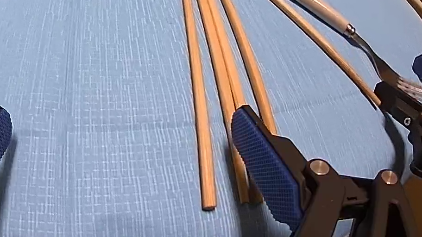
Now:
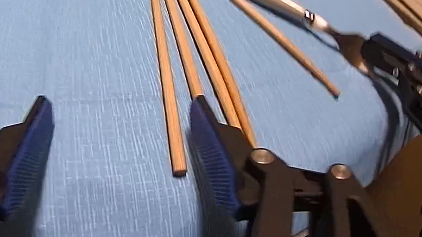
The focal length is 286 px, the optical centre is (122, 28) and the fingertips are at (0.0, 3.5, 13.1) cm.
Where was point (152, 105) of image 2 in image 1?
[184, 132]
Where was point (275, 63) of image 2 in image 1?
[310, 80]
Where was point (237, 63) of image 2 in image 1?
[272, 79]
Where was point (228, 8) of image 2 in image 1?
[264, 12]
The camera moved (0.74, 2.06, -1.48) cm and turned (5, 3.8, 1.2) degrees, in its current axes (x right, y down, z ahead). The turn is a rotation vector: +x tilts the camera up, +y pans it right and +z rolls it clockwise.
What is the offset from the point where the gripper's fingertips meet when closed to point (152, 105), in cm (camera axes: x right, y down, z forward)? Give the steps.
In image 1: (184, 132)
Lens distortion: small
Corrected for the turn = (184, 132) rotated by (-5, -3.8, -1.2) degrees = (169, 159)
Disparity in y = 159 - 105 = 54 px
Pixels from centre = 159 - 28 = 131 px
Depth = (focal length × move down - pixels from centre × move ahead) / disparity = (286 × 2.06 - 131 × (-1.48)) / 54 = (589.16 - (-193.88)) / 54 = 783.04 / 54 = 14.5 cm
Right of the camera ≈ 1.6 cm
Down from the camera ≈ 4.1 cm
From the fingertips = (right, down, depth) - fingertips = (1.6, 4.1, 14.5) - (0.0, 3.5, 13.1) = (1.6, 0.6, 1.4) cm
Would closing now pinch that exact spot? maybe
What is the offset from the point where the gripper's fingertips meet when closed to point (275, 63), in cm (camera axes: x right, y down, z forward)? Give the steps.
In image 1: (310, 80)
Lens distortion: too large to triangulate
Depth ≈ 16.7 cm
Right of the camera ≈ 10.0 cm
Down from the camera ≈ 2.3 cm
From the fingertips = (right, down, depth) - fingertips = (10.0, 2.3, 16.7) - (0.0, 3.5, 13.1) = (10.0, -1.2, 3.6) cm
Would closing now pinch that exact spot? no
